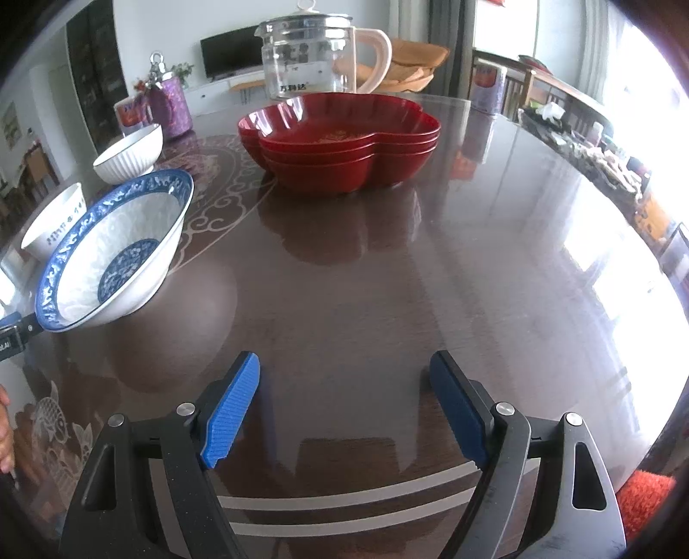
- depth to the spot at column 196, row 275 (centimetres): 16.0
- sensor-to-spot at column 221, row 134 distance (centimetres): 33.7
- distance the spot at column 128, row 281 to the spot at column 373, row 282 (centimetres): 13.1
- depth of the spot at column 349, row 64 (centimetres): 31.9
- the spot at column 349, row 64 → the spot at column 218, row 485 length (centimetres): 50.9
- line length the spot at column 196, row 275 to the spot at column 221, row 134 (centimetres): 30.3
